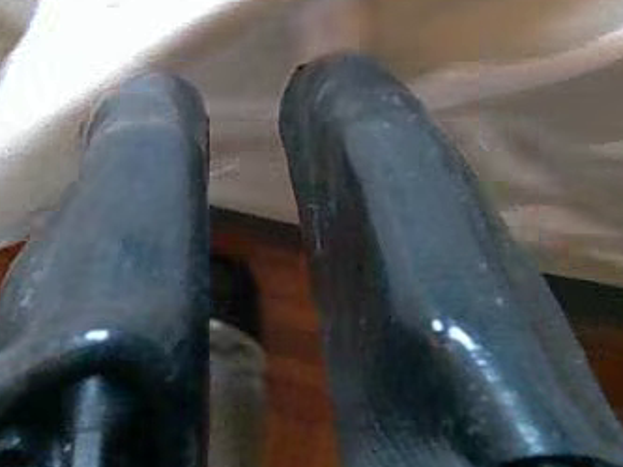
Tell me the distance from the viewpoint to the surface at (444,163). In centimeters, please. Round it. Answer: Roughly 7 centimeters.
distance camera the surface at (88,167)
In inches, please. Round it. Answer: That's 3 inches.
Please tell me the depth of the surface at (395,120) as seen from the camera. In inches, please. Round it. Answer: It's roughly 3 inches from the lens.
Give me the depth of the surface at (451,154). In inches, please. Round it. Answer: Looks like 3 inches.
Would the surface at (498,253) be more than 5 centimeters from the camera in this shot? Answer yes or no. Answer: yes
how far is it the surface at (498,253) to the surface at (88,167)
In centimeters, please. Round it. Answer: I'd say 4 centimeters.
